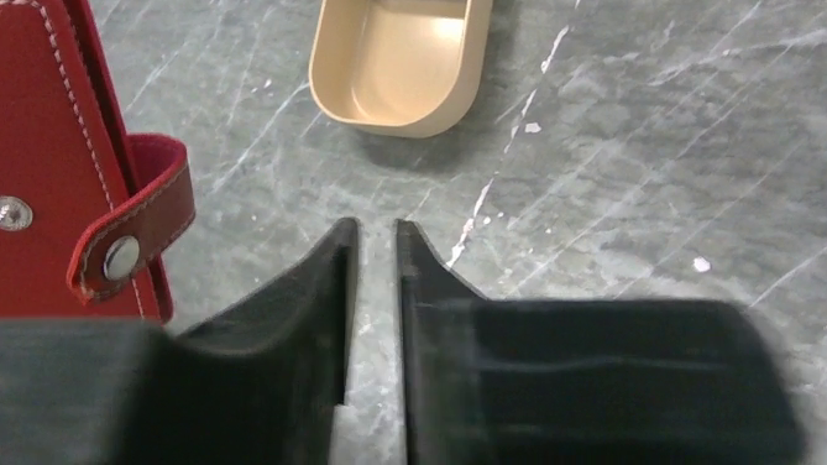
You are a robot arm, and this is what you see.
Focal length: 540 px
- the red card holder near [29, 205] left/right of gripper: left
- the tan tray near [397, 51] lateral displacement from the fingertips: right by 0.5 cm
- fingertip advance needed to reach the tan tray: 20.9 cm
